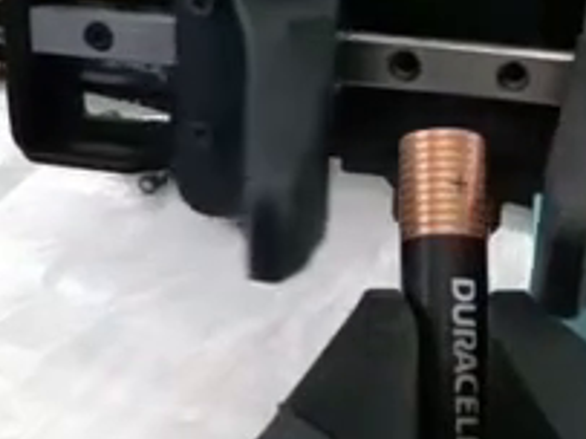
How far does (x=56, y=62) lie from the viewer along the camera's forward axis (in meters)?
0.184

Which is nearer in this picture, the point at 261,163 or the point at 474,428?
the point at 474,428

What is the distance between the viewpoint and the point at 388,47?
163mm

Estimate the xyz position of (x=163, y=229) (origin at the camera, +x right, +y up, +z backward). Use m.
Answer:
(-0.066, -0.005, -0.489)

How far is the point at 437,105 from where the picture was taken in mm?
166

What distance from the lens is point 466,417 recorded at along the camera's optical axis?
0.317ft

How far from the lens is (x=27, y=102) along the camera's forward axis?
191 mm

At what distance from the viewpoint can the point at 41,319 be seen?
16.98 inches

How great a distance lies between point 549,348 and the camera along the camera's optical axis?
87 mm

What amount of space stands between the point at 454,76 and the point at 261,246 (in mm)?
50

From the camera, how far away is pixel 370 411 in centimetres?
7.5

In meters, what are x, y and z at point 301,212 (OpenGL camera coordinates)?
(0.001, 0.001, -0.136)

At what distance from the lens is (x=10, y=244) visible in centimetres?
47.7

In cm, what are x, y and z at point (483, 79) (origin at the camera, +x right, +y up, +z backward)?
(3.3, 2.4, -15.8)

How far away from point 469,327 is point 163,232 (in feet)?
1.299

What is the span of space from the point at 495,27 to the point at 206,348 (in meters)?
0.280

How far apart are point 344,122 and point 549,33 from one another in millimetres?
40

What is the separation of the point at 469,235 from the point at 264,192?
1.49 inches

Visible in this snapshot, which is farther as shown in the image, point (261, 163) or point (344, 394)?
point (261, 163)

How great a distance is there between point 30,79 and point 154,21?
1.26 inches
